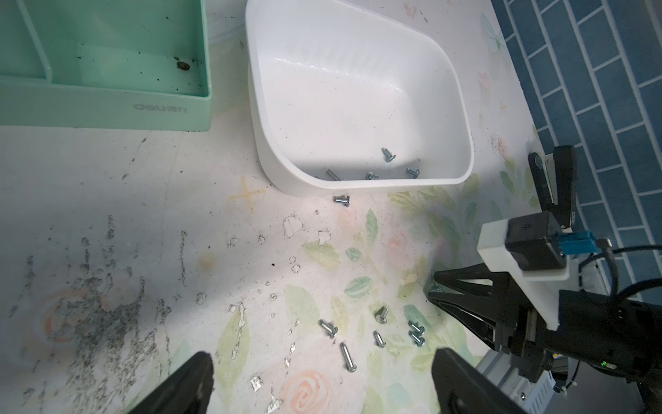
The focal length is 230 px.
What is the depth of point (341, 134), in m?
0.266
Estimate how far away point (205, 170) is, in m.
0.198
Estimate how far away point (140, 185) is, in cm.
17.6
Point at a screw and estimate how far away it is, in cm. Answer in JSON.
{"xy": [343, 347], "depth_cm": 22.8}
